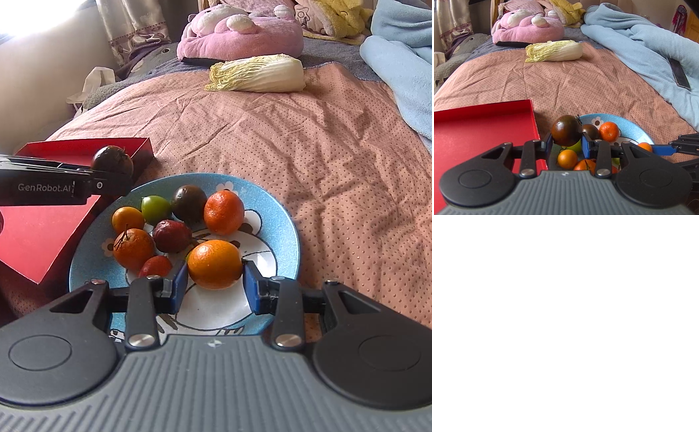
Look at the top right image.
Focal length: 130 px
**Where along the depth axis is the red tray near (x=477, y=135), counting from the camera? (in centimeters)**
20.4 centimeters or so.

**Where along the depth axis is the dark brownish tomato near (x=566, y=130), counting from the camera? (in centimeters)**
13.3 centimeters or so.

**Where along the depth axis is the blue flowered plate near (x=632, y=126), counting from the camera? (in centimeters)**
24.6 centimeters or so.

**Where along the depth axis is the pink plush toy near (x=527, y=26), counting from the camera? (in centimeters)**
46.9 centimeters or so.

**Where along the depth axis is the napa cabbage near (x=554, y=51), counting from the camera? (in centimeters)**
41.7 centimeters or so.

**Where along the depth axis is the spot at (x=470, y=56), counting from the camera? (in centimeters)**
51.2 centimeters or so.

